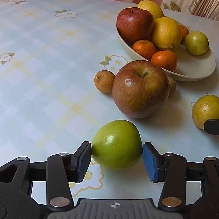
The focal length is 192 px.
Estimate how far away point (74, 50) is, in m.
0.277
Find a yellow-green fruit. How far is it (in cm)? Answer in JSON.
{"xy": [208, 111], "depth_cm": 21.4}
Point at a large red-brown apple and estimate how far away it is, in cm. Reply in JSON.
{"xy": [141, 89], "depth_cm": 18.6}
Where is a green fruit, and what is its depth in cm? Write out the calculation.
Pixel: (117, 144)
Edge pixels: (115, 120), (118, 169)
Size in pixels = √((118 - 115)² + (169 - 120)²) = 49 px
Real size ≈ 4.1 cm
Distance from the camera = focal length × real size / size in pixels = 192 × 4.1 / 49 = 16.1 cm
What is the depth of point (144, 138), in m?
0.214
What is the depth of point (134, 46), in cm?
27.8
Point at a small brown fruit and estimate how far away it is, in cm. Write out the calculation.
Pixel: (104, 81)
Edge pixels: (101, 91), (106, 70)
Size in pixels = √((106 - 101)² + (91 - 70)²) = 22 px
Real size ≈ 2.7 cm
Distance from the camera = focal length × real size / size in pixels = 192 × 2.7 / 22 = 23.6 cm
